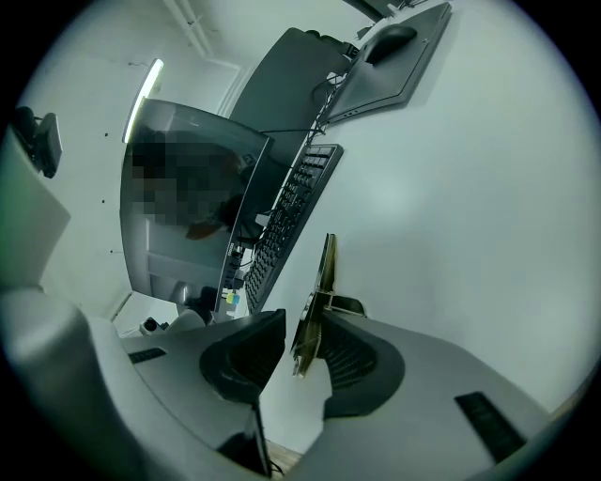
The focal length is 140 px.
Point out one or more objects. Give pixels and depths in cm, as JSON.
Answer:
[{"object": "monitor", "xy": [188, 216], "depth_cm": 30.5}]

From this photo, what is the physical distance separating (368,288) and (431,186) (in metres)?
0.095

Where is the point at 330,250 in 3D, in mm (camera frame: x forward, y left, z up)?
(152, -29, -10)

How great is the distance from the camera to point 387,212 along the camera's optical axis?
0.370ft

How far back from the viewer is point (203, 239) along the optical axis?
0.346 meters

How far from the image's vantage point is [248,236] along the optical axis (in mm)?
518

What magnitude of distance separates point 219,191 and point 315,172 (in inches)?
9.37

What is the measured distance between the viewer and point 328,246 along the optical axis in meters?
0.153

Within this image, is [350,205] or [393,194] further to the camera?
[350,205]

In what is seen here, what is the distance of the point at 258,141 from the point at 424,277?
37.2cm

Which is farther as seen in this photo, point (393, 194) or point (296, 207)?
point (296, 207)

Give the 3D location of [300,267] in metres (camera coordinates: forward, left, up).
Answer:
(0.222, 0.006, -0.041)

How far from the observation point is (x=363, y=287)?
114 millimetres

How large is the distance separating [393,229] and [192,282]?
0.547 meters

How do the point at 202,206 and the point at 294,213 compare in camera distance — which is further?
the point at 202,206

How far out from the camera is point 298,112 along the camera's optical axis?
348mm

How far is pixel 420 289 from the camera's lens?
0.075 m

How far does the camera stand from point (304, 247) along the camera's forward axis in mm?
228
